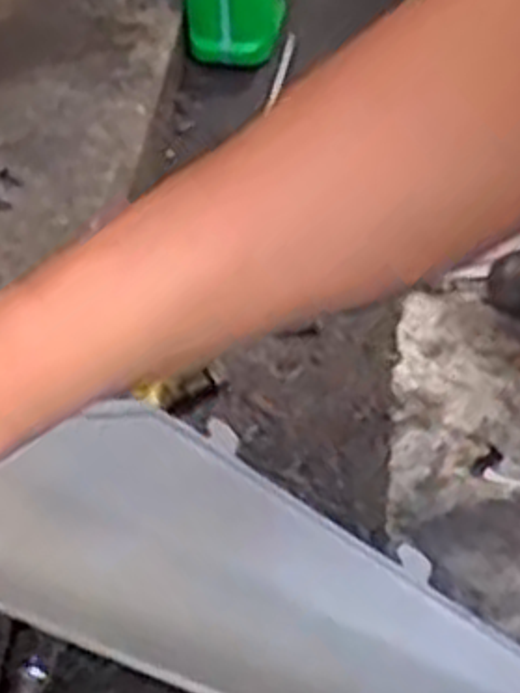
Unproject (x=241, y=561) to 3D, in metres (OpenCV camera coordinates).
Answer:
(-0.008, 0.093, 0.589)

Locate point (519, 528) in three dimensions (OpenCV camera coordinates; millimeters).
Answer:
(125, 86, 642)

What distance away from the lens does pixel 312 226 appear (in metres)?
0.408

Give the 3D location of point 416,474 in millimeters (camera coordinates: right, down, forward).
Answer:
(79, 63, 670)

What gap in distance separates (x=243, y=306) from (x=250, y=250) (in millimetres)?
18

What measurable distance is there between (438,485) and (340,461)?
5.3 cm

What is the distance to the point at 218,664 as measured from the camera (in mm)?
572

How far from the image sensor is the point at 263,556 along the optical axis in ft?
1.942

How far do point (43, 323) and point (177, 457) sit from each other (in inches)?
8.22

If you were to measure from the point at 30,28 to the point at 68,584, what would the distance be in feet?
1.579

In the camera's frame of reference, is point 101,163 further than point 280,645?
Yes

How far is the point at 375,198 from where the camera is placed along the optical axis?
0.407 metres

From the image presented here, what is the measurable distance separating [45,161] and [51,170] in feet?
0.034

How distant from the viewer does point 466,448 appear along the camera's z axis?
2.224 ft

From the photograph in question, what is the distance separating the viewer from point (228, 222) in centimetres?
40.5

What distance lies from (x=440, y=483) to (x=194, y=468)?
0.452 feet

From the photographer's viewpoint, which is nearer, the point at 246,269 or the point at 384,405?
the point at 246,269

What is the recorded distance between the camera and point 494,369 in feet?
2.335

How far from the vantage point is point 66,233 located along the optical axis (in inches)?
29.42

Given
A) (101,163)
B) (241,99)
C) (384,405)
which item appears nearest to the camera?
(384,405)

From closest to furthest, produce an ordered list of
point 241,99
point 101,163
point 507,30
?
1. point 507,30
2. point 101,163
3. point 241,99

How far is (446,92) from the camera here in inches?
15.87

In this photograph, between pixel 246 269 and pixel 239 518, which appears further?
pixel 239 518
